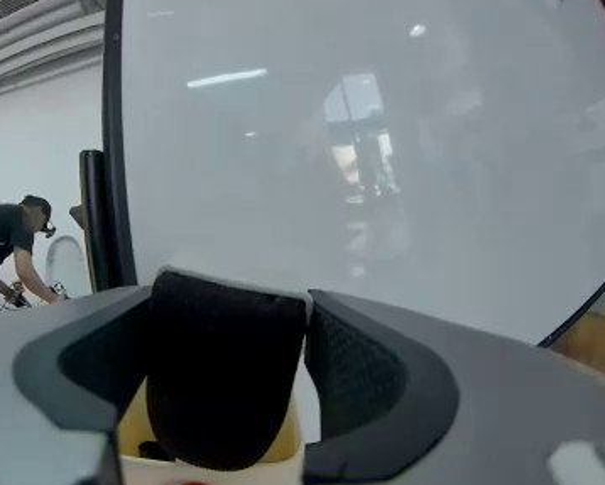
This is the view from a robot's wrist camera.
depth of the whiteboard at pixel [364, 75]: 20.4 centimetres
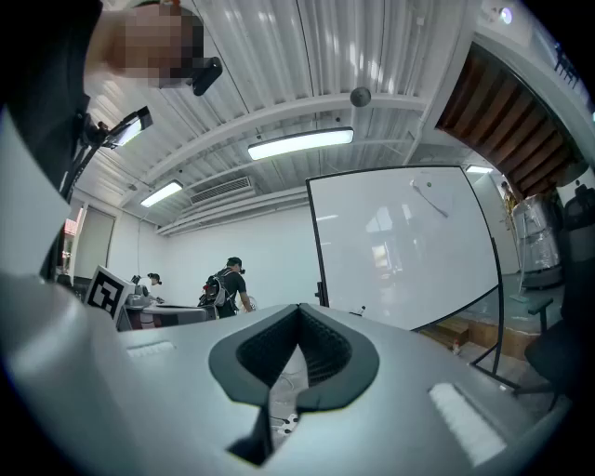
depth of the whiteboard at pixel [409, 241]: 60.3 centimetres
